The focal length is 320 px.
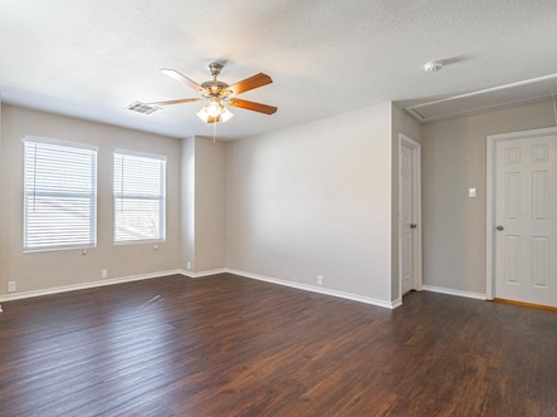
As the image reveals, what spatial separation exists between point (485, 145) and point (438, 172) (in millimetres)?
675

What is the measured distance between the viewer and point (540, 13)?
2.39m

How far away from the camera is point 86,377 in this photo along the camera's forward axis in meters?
2.23

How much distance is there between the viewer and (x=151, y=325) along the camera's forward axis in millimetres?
3297

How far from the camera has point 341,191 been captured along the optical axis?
4.69m

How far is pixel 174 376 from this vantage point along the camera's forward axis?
2325mm

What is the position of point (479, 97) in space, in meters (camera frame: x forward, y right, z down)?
(4.06, 2.38, -1.34)

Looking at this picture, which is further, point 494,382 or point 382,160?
point 382,160

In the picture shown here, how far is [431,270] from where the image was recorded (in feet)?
16.7

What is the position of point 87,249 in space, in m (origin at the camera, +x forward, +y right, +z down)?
(4.70, -3.03, 0.64)

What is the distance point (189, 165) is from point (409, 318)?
435cm

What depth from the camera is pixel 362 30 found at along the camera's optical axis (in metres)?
2.49

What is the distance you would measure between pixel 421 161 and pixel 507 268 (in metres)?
1.84

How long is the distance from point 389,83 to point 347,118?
41.9 inches

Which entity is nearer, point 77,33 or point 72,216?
point 77,33

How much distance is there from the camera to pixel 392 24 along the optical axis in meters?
2.43

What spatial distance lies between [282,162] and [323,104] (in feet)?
4.73

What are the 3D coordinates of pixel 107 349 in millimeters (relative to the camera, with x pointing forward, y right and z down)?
(2699, -1543, 1267)

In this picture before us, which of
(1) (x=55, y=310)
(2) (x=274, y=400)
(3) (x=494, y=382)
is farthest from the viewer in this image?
(1) (x=55, y=310)

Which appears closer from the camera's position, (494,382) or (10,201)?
(494,382)

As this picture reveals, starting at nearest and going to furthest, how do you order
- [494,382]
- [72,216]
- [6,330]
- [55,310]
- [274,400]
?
[274,400] → [494,382] → [6,330] → [55,310] → [72,216]

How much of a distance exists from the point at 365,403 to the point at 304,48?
2716mm

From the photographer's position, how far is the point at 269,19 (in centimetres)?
226
